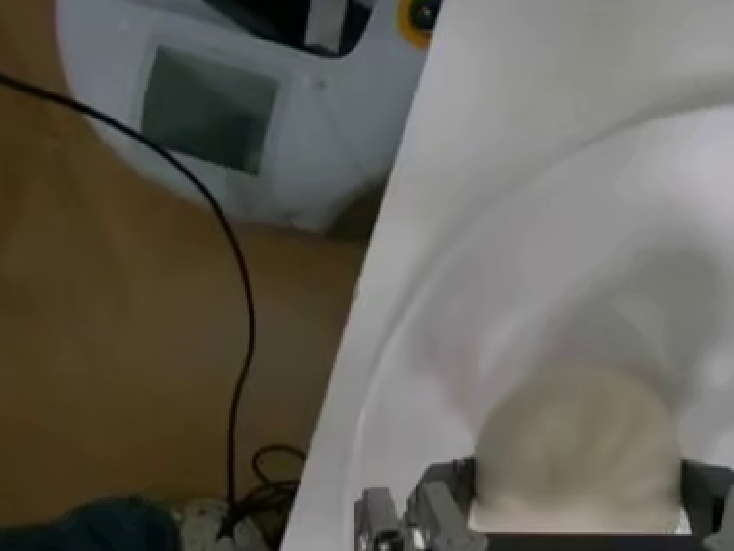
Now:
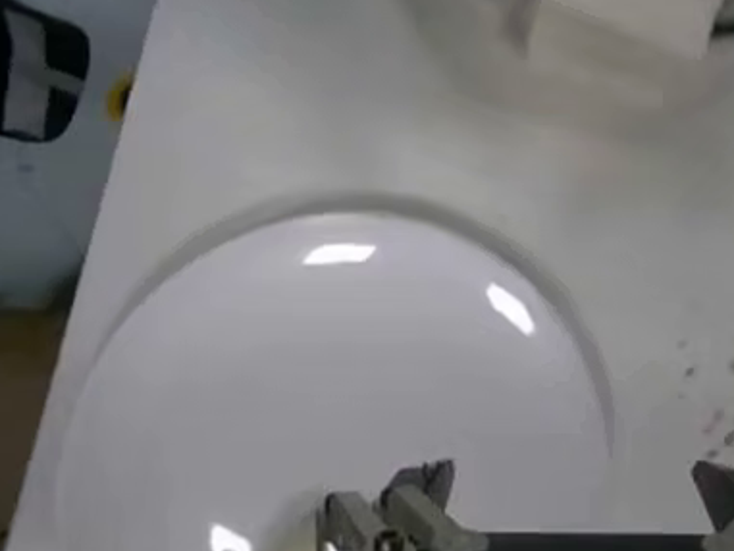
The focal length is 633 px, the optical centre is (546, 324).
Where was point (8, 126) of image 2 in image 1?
[309, 40]
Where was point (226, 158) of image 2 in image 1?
[592, 15]
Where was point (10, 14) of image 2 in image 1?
out of view
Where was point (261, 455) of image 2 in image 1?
hidden
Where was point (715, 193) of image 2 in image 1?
out of view
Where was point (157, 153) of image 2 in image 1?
[498, 6]
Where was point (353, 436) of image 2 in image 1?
out of view
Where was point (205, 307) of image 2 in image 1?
[556, 240]
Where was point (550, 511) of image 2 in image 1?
out of view
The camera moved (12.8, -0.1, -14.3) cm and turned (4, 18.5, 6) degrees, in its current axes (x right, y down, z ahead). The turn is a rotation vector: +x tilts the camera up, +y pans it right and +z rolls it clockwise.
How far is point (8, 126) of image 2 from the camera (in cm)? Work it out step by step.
Same point in image 1: (309, 40)
Lens distortion: small
With the camera's turn undone = (309, 40) rotated by (-4, -18.5, -6) degrees = (12, 81)
Parallax in y = 81 - 126 = -45 px
Pixels from centre = 81 - 324 = -243 px
Depth = (focal length * move down - pixels from centre * move ahead) / parallax = (633 * (-0.1) - (-243) * (-14.3)) / (-45) = (-63.3 - 3474.9) / (-45) = -3538.2 / (-45) = 78.6 cm
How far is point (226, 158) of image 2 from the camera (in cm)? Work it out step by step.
Same point in image 1: (592, 15)
Lens distortion: small
With the camera's turn undone = (592, 15) rotated by (-4, -18.5, -6) degrees = (355, 66)
Parallax in x = 355 - 226 = 129 px
Pixels from centre = 355 - 546 = -191 px
Depth = (focal length * move right - pixels from centre * move ahead) / parallax = (633 * 12.8 - (-191) * (-14.3)) / 129 = (8102.4 - 2731.3) / 129 = 5371.1 / 129 = 41.6 cm
